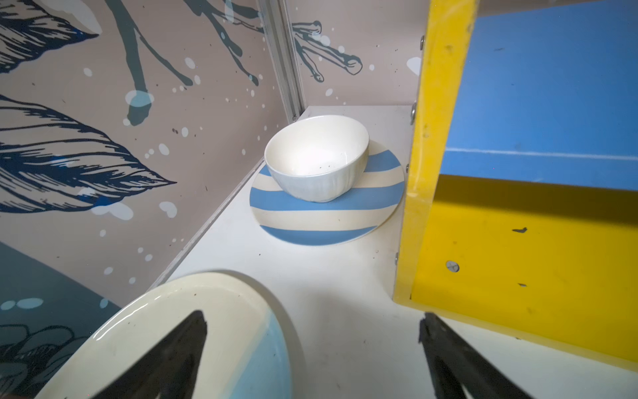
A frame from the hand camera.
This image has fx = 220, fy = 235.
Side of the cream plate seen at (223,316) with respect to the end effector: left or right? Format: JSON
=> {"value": "left"}
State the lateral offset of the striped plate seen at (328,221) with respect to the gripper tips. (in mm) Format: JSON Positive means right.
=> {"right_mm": 15}
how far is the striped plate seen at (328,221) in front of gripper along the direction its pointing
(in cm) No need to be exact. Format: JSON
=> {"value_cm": 15}
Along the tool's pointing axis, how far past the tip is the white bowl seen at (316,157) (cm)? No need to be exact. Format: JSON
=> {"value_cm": 23}
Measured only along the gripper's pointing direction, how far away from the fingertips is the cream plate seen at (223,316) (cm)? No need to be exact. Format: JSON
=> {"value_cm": 7}
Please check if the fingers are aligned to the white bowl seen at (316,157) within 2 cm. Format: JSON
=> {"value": true}
